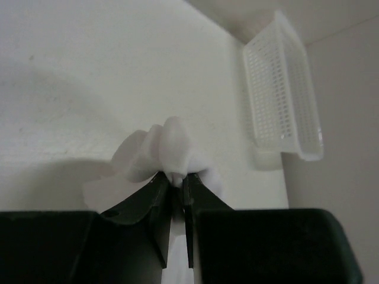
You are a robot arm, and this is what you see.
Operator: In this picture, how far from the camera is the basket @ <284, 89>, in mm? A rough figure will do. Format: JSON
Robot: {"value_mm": 501}
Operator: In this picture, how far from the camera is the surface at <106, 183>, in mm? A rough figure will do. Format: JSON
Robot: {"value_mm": 246}
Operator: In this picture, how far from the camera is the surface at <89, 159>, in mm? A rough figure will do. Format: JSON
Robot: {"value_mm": 252}
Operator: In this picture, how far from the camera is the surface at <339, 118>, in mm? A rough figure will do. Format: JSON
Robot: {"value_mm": 643}
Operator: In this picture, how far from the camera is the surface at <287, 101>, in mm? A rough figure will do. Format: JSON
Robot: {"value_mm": 495}
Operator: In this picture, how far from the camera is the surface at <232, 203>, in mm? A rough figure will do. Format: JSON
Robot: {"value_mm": 449}
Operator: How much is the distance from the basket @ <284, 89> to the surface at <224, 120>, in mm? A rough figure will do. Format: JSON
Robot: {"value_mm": 157}
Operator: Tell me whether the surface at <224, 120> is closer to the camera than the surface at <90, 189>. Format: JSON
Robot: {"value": false}
